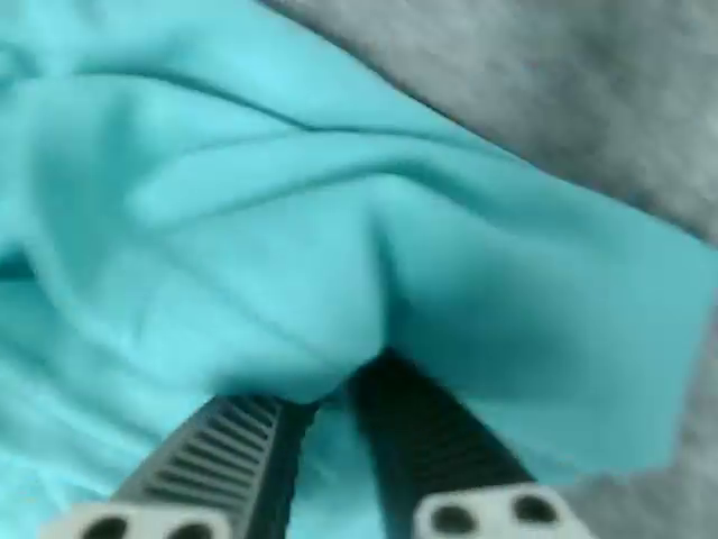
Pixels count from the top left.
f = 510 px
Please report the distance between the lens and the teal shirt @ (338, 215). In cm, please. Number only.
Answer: 11.4
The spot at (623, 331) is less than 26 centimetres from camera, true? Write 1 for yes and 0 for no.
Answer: 1
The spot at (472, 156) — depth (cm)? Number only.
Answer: 11.2
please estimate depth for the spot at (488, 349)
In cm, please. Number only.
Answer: 11.7
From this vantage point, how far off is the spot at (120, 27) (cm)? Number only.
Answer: 12.3
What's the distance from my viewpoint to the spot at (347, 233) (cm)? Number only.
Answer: 11.3
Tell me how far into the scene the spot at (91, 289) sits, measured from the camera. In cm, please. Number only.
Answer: 12.6
